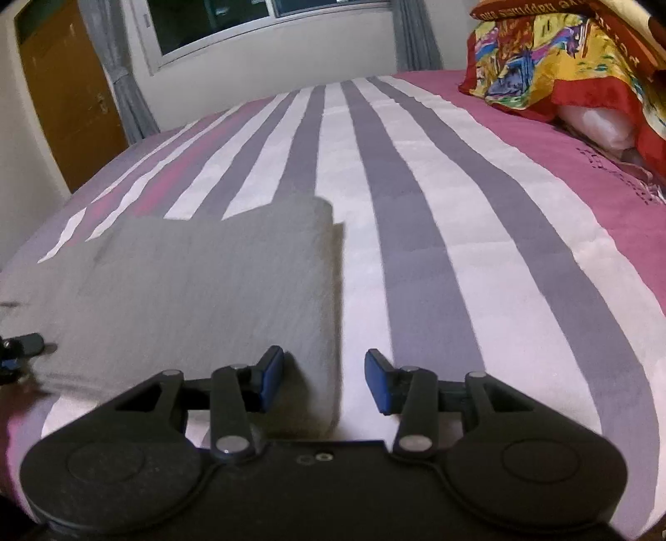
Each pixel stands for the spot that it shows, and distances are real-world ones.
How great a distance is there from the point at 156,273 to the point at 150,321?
57 mm

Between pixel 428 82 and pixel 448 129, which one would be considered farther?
pixel 428 82

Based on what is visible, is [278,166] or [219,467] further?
[278,166]

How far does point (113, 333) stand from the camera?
207mm

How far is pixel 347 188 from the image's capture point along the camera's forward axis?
0.306 meters

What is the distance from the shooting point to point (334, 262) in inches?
8.88

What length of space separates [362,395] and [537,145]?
1.386ft

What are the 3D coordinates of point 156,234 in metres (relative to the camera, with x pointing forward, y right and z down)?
(0.292, -0.181, -0.052)

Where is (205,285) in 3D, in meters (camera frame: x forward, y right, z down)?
(0.232, -0.096, 0.001)

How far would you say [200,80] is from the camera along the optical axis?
5.299 ft

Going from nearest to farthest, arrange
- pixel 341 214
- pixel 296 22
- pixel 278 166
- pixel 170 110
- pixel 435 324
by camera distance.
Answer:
pixel 435 324 < pixel 341 214 < pixel 278 166 < pixel 296 22 < pixel 170 110

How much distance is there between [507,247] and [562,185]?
153 millimetres

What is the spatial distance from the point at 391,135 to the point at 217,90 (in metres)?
1.849

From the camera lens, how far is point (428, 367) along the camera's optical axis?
0.491 feet

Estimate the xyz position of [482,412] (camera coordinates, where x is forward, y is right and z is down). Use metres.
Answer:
(0.065, 0.039, 0.032)

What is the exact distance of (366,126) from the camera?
462 mm

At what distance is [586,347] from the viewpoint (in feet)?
0.419

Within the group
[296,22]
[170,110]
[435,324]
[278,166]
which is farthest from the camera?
[170,110]

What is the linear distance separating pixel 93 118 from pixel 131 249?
7.904 ft

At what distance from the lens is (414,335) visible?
166 mm

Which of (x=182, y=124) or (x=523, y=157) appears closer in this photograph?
(x=523, y=157)

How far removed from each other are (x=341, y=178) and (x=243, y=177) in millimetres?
153

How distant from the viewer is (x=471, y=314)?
16.6cm
